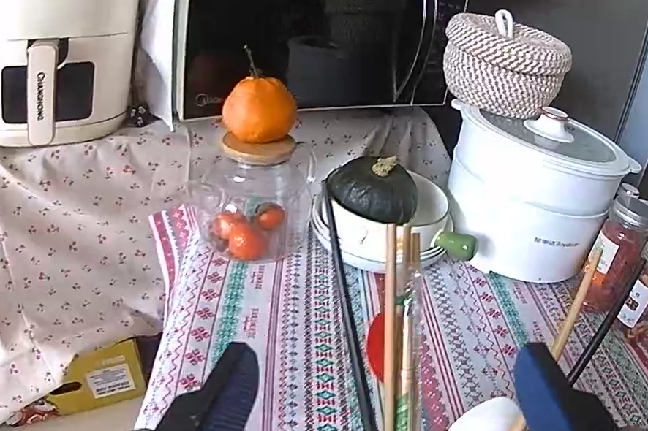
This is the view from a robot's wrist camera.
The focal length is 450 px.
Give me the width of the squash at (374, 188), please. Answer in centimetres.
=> 10.2 centimetres
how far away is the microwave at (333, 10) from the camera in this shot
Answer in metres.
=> It's about 0.543 metres away.
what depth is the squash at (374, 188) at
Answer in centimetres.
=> I'd say 48.6 centimetres.
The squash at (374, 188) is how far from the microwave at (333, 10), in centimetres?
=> Somewhere around 26.0 centimetres.
